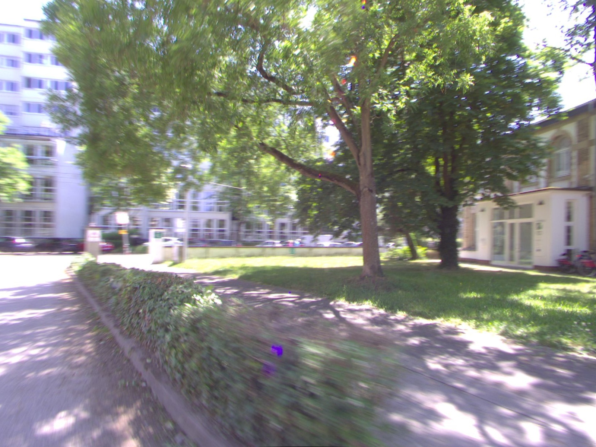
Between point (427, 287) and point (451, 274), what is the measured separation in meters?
4.18

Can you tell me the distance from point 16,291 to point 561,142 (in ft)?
80.4

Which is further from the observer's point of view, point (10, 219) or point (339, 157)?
point (10, 219)

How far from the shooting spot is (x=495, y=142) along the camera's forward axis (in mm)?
13501

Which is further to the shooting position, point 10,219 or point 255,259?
point 10,219

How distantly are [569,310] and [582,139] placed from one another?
15293 millimetres

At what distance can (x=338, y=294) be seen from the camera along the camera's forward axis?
8.04 metres

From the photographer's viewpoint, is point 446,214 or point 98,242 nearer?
point 446,214

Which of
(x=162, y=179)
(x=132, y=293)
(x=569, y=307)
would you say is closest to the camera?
(x=132, y=293)

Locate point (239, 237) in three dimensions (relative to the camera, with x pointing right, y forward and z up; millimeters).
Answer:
(-7270, 45650, -1631)

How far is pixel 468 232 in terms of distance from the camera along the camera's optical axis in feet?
87.2

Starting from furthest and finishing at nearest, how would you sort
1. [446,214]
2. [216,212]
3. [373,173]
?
[216,212], [446,214], [373,173]

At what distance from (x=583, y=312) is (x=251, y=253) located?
18595mm

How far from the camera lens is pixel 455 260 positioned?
15.8m

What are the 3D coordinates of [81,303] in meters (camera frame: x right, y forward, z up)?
(-4.74, 8.04, -1.69)

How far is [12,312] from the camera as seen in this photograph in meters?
7.25

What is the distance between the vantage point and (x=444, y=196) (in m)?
16.2

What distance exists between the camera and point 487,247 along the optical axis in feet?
70.6

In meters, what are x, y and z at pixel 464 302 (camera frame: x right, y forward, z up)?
(3.42, 7.45, -1.56)

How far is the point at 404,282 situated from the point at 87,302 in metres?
7.71

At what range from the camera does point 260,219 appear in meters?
56.2

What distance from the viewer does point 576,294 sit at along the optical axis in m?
8.55

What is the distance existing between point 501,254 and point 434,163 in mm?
7850
